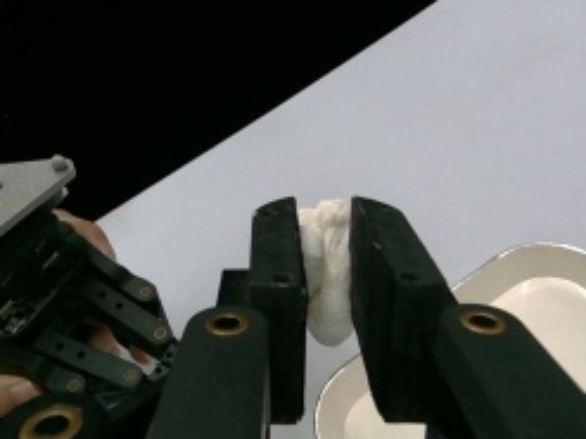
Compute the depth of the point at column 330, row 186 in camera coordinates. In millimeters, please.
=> about 396 millimeters
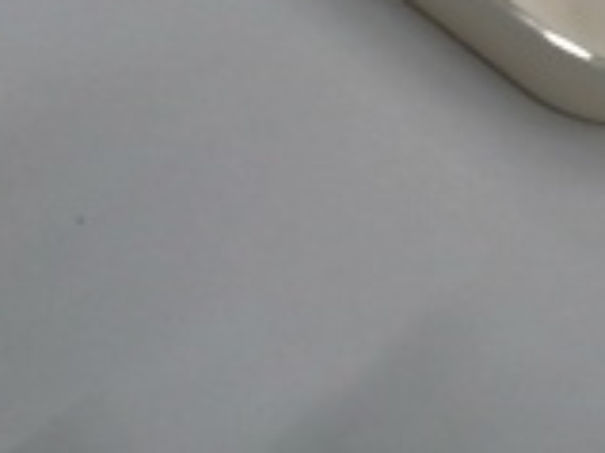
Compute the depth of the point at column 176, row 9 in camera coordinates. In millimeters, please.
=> about 175 millimeters
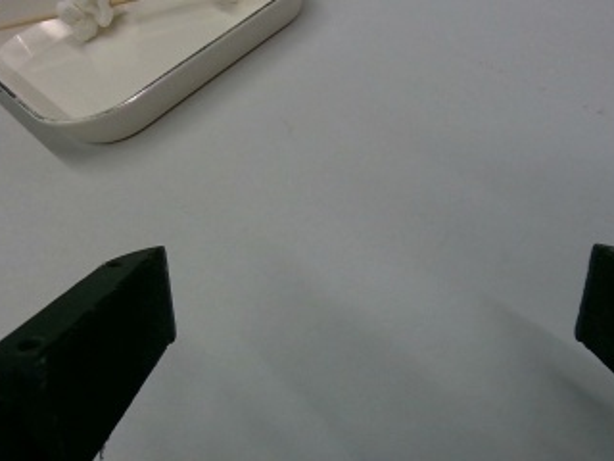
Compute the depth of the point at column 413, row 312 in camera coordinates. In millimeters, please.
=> about 117 millimeters
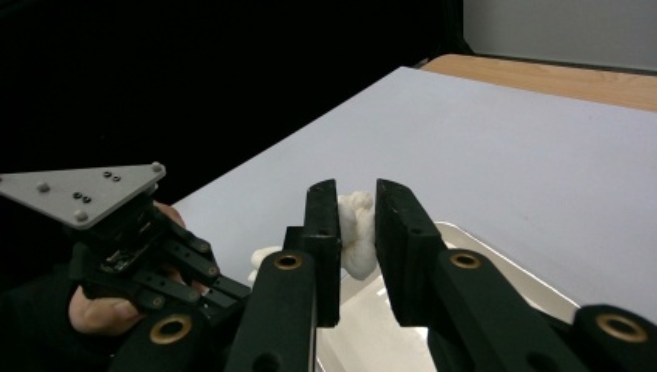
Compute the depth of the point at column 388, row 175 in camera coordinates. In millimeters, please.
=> about 391 millimeters
